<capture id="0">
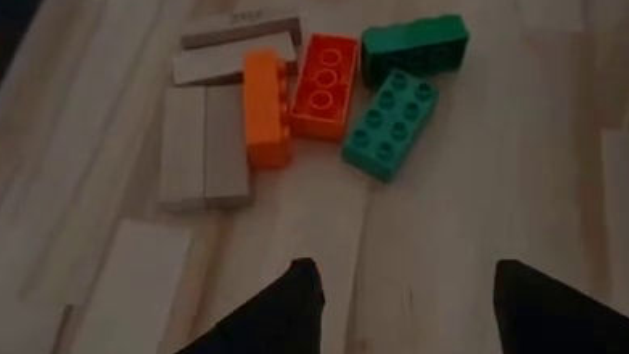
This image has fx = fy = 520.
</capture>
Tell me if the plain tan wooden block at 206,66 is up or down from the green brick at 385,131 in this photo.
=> up
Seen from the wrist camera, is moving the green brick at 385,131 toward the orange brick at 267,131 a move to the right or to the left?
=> left
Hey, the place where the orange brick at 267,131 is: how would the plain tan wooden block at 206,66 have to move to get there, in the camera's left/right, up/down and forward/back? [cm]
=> right by 4.5 cm / down by 4.5 cm / back by 3.7 cm
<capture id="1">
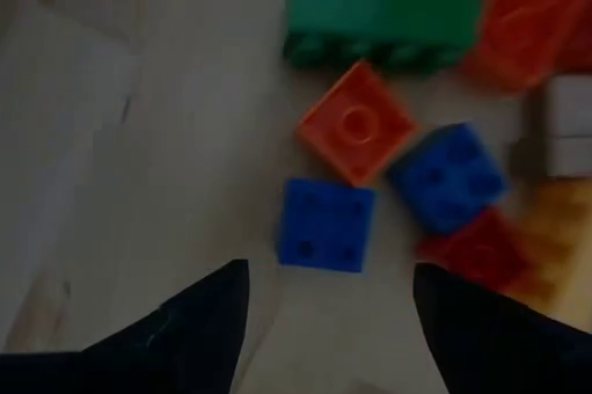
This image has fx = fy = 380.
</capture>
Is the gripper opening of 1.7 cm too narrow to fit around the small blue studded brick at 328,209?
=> yes
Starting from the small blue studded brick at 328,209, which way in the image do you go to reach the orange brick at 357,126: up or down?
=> up
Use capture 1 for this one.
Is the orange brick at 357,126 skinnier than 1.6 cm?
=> no
